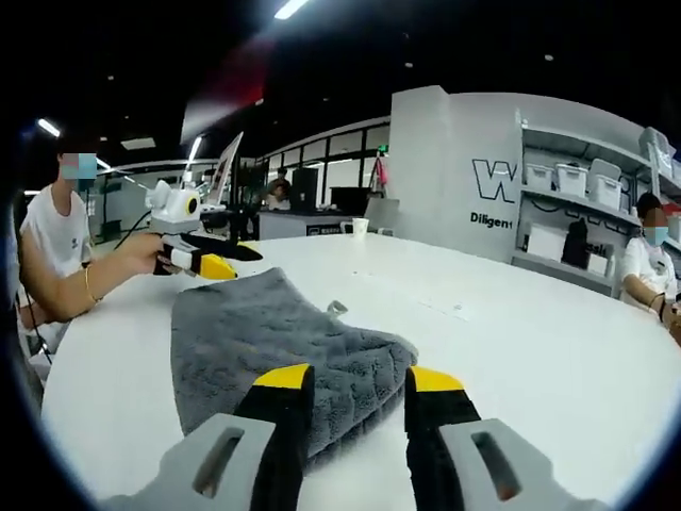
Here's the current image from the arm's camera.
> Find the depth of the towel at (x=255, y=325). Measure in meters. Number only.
0.20
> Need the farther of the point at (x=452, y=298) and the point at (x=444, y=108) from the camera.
point at (x=444, y=108)
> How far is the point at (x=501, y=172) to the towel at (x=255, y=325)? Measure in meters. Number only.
2.76
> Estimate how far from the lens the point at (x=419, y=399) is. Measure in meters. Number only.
0.07
